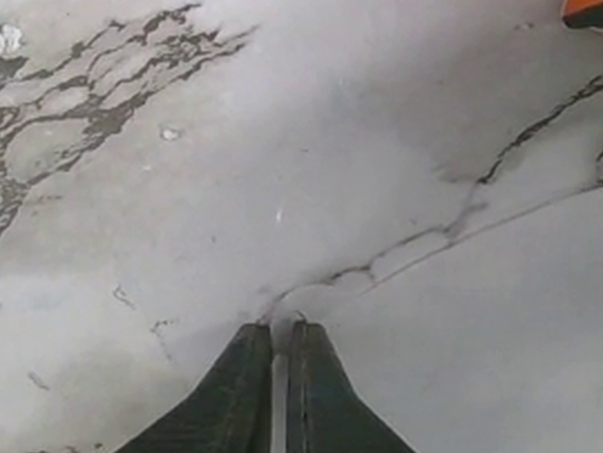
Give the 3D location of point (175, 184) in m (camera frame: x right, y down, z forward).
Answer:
(-0.021, -0.007, 0.147)

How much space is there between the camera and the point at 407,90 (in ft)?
0.472

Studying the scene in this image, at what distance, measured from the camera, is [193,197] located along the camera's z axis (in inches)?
5.79

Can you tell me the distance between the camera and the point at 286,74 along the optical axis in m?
0.143

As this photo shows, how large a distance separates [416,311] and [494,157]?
0.030m

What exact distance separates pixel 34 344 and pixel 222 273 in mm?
35

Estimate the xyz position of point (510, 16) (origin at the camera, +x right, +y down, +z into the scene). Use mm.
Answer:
(34, -34, 141)

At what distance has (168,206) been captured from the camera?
0.148 m

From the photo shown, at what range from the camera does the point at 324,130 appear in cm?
14.5

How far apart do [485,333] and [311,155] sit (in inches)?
1.74

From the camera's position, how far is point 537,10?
14.1cm

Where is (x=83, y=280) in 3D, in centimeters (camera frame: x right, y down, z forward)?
(-3.7, 0.9, 15.0)

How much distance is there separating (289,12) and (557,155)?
51 millimetres

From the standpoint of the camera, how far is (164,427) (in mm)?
98

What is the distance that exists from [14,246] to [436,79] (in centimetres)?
7.6

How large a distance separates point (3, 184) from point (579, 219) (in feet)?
0.319

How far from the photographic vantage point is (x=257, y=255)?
15.0cm

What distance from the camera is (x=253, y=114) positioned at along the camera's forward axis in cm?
14.4
